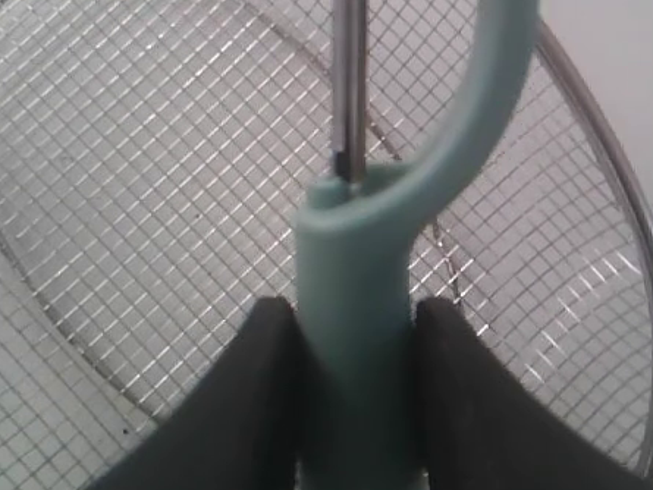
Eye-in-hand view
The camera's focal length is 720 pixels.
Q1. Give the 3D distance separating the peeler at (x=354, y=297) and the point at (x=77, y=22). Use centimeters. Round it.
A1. 20 cm

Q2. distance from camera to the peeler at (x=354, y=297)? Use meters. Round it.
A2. 0.10 m

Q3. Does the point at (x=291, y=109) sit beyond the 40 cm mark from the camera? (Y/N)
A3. N

